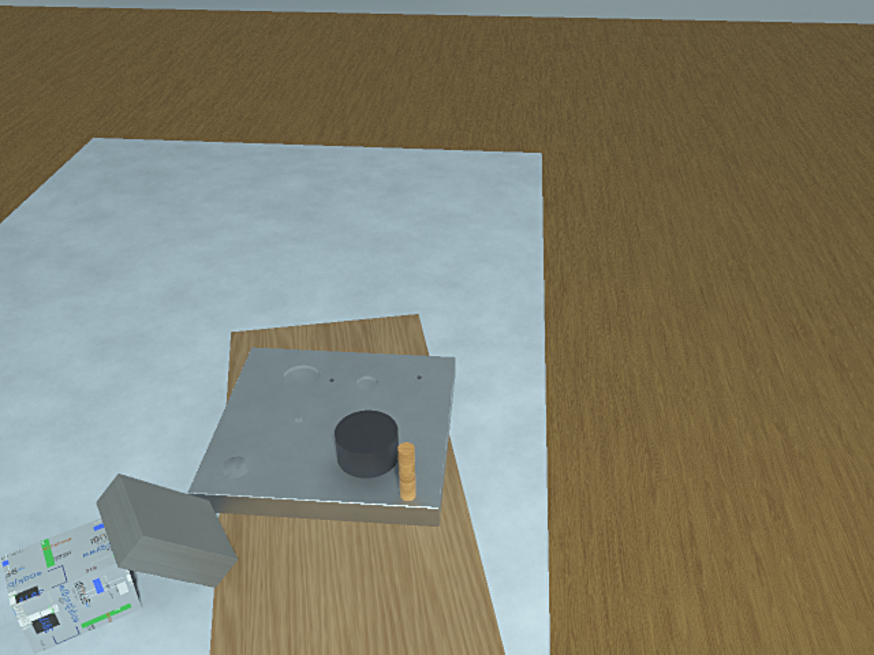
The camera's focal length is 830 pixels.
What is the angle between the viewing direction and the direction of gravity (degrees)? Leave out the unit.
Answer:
54
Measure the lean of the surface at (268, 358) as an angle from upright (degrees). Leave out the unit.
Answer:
90
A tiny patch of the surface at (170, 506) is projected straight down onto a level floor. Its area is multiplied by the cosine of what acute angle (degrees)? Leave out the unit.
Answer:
47
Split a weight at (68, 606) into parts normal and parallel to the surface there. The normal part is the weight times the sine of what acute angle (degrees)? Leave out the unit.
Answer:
0
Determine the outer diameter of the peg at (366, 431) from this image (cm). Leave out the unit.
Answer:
5
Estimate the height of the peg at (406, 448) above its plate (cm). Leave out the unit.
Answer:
5
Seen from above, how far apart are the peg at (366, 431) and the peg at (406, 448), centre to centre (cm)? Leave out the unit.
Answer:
6
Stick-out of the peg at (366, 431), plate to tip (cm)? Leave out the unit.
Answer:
3
